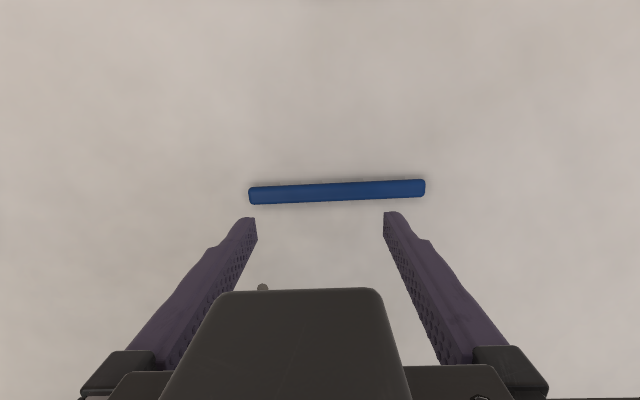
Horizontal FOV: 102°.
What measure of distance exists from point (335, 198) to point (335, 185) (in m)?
0.010

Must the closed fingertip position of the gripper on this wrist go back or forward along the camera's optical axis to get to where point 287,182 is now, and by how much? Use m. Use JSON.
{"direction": "forward", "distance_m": 0.042}

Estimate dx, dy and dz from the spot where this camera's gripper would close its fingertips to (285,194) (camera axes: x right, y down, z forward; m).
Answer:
(-0.027, -0.021, 0.037)

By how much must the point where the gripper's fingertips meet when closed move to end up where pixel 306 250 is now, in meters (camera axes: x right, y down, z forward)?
(-0.011, 0.028, 0.063)

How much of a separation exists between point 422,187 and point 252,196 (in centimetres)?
13.2

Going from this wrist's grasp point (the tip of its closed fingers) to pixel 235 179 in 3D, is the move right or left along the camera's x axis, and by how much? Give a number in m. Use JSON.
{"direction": "left", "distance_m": 0.067}

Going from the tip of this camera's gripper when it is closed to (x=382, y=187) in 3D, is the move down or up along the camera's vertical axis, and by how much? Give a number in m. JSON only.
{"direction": "up", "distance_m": 0.027}

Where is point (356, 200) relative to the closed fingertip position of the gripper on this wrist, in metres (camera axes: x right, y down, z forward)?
(0.030, -0.016, 0.046)

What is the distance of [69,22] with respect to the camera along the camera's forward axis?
0.175 metres

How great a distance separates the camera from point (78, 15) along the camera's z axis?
0.174m

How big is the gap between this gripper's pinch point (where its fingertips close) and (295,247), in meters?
0.070

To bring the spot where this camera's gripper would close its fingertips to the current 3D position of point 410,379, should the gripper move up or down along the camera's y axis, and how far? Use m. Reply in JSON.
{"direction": "down", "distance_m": 0.020}

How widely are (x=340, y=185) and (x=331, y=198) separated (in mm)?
12

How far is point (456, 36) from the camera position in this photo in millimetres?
173

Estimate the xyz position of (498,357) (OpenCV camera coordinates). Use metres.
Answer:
(0.045, 0.040, 0.066)

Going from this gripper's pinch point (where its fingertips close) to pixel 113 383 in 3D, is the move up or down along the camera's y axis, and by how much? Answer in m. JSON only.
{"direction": "down", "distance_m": 0.028}

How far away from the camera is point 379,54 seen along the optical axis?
0.178 metres

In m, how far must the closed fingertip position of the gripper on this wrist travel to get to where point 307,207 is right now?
0.051

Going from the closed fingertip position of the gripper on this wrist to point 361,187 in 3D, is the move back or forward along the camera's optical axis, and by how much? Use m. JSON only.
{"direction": "forward", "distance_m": 0.034}

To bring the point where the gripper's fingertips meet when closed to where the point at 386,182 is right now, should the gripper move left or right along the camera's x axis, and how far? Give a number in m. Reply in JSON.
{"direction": "right", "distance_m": 0.052}
